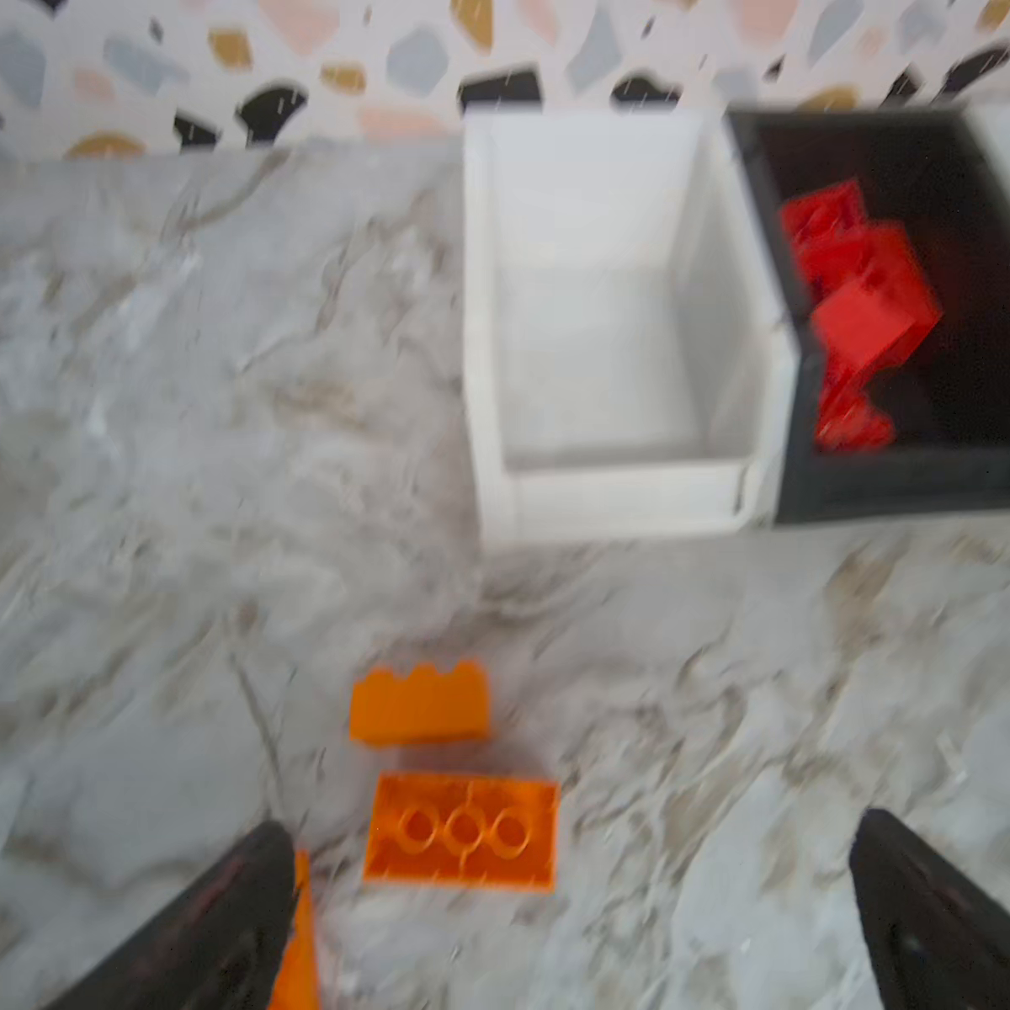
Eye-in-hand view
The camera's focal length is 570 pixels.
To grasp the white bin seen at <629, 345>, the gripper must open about 12.0 cm.
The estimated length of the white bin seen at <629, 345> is 18.4 cm.
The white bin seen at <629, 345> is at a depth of 30.2 cm.
